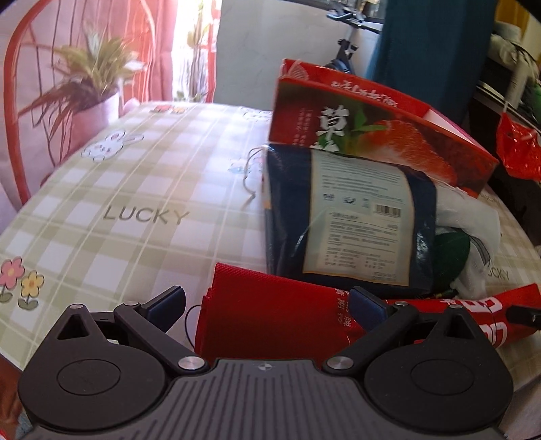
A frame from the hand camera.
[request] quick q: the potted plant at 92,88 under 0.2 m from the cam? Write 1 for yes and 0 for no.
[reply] 0
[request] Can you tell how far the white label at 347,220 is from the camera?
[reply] The white label at 347,220 has a depth from the camera of 18.0 cm.
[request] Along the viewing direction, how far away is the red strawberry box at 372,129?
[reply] Measured from the camera, the red strawberry box at 372,129 is 22.9 cm away.
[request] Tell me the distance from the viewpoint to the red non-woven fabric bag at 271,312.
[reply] The red non-woven fabric bag at 271,312 sits 13.3 cm from the camera.
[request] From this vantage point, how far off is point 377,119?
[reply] From the viewpoint of this photo, point 377,119 is 22.1 cm away.
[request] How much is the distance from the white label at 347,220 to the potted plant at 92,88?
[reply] Measured point to point, the white label at 347,220 and the potted plant at 92,88 are 44.5 cm apart.
